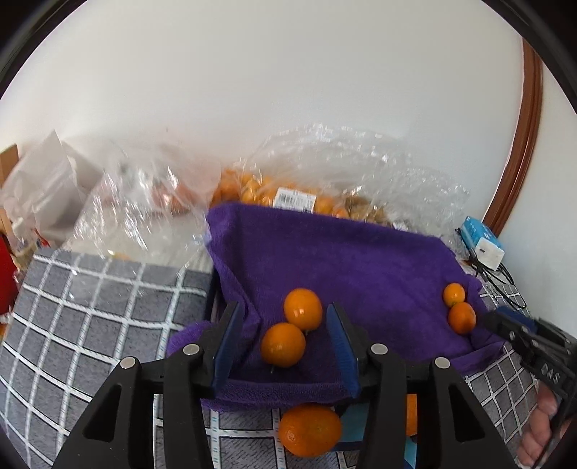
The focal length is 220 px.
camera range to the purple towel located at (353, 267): 26 centimeters.
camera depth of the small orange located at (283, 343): 14 centimeters.
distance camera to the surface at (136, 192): 21 centimeters.
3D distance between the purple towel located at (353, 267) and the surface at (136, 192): 27 centimeters.
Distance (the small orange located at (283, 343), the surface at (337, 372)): 5 centimeters.
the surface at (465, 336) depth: 19 centimeters.
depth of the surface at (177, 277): 19 centimeters.
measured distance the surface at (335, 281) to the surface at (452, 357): 16 centimeters.
